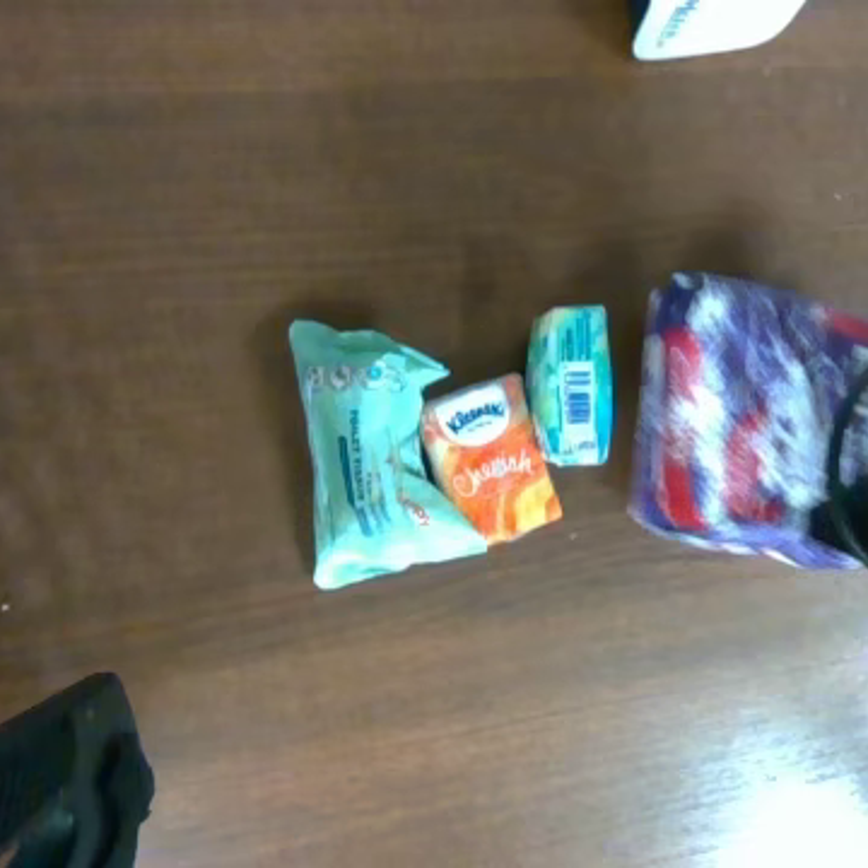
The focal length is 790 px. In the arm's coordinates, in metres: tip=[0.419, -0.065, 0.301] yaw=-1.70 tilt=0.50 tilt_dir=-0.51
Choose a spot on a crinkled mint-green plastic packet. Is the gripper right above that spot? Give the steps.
Crinkled mint-green plastic packet: pixel (389, 522)
Where the gripper would land: (408, 511)
Offset right in the image ≈ -0.009 m
Offset up in the image ≈ -0.004 m
Image right, in the arm's axes = (cos(yaw), sin(yaw)) = (cos(-1.70), sin(-1.70)) = (-0.129, -0.992)
Image up, in the arm's axes = (-sin(yaw), cos(yaw)) = (0.992, -0.129)
Move = offset right × image right + offset up × image up = -0.009 × (-0.129, -0.992) + (-0.004) × (0.992, -0.129) = (-0.003, 0.009) m
Target = tip + move = (0.419, -0.065) + (-0.003, 0.009) = (0.416, -0.056) m
Length of the move = √((-0.003)² + 0.009²) = 0.009 m
Lined up (within 0.02 m)? 0.009 < 0.02, so yes
